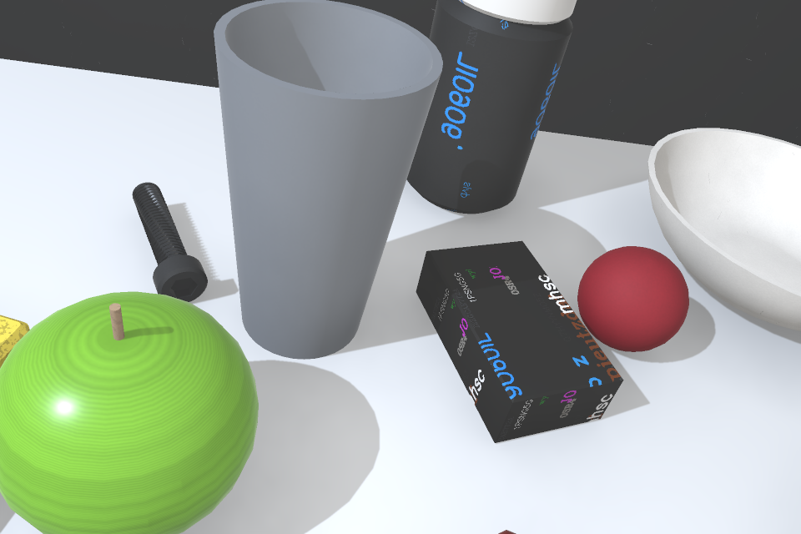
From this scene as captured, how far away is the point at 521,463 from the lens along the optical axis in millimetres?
234

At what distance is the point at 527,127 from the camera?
30.8 centimetres

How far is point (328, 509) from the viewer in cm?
20.9

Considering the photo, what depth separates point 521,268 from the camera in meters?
0.275

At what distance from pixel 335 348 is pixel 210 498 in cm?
8.9

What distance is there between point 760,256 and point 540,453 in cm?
18.9

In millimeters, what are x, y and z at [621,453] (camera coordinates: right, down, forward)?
(79, 67, 244)

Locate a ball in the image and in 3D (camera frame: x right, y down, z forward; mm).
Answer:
(633,299), at (88, 12, 256)

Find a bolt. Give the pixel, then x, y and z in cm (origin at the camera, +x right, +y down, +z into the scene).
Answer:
[168,247], at (-9.0, -0.8, 26.3)

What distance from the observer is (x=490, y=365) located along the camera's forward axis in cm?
23.4

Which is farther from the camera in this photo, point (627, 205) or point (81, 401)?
point (627, 205)

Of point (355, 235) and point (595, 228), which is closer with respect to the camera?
point (355, 235)

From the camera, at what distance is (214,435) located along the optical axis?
16.6cm

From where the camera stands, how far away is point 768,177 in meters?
0.372

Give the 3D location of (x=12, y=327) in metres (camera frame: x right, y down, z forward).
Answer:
(-0.115, 0.018, 0.203)

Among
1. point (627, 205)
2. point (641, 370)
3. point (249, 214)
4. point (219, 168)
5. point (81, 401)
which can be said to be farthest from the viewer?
point (627, 205)

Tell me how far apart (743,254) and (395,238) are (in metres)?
0.181

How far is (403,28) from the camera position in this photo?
0.215 meters

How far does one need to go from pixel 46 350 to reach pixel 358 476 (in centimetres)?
10.2
